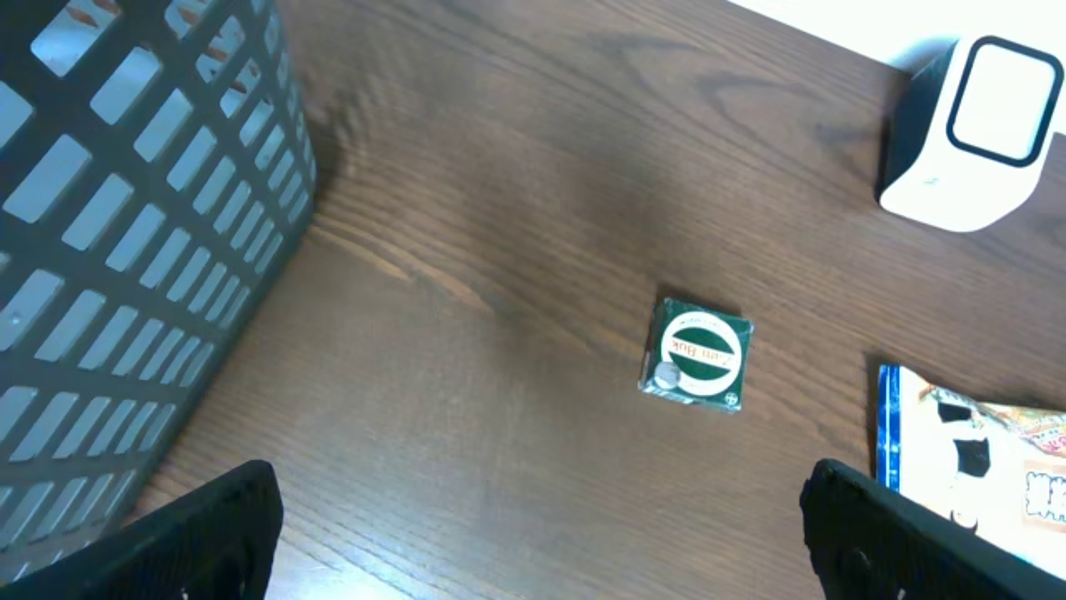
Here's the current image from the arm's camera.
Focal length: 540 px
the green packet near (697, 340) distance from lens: 35.8 centimetres
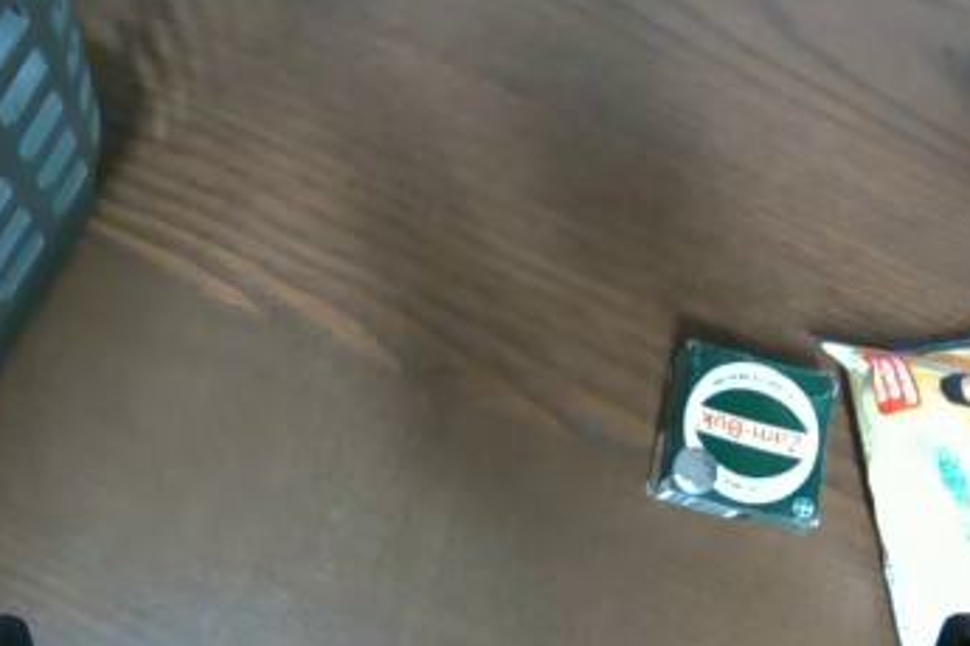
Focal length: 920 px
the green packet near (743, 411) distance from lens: 35.9 centimetres
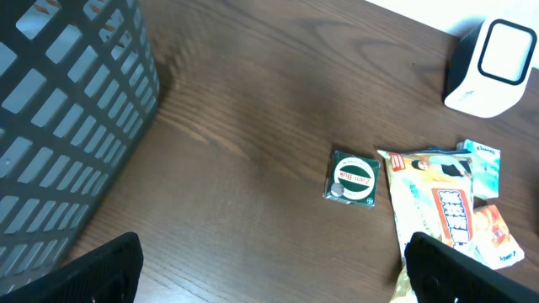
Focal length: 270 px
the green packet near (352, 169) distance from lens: 35.8 centimetres
